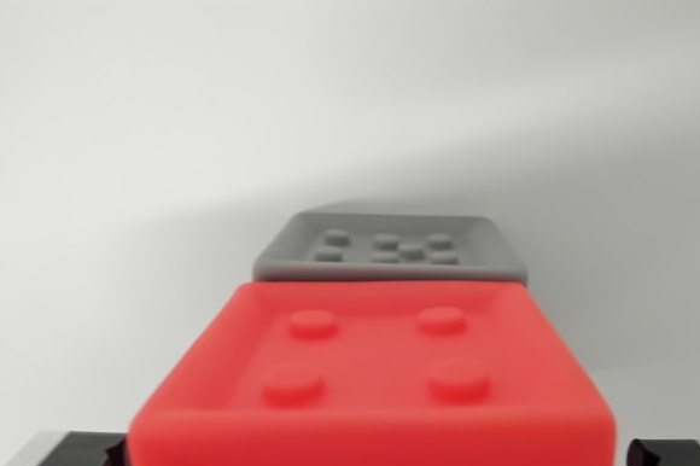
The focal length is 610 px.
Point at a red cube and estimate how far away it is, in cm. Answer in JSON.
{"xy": [346, 429], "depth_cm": 6.9}
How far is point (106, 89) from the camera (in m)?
0.157
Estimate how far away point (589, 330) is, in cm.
17.6
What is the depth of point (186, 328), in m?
0.176
